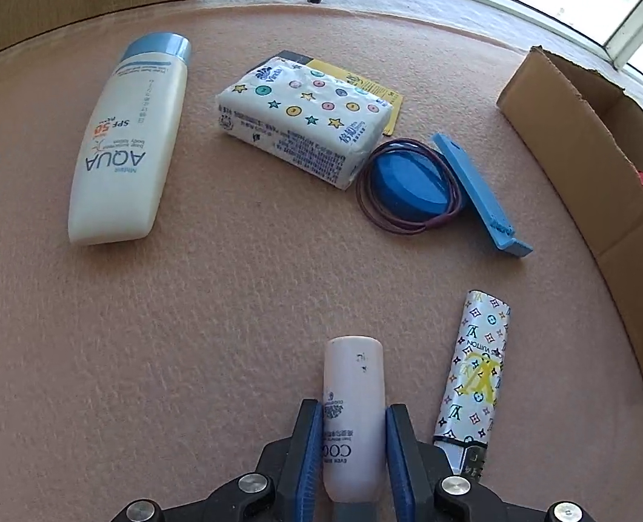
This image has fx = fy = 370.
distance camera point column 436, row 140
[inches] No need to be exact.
About 7 inches from the camera.
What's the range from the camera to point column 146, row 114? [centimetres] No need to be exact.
Approximately 15 centimetres.
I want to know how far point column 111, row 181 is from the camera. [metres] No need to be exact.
Point column 111, row 181 sits about 0.13 metres away.
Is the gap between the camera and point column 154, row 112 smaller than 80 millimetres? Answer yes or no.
No
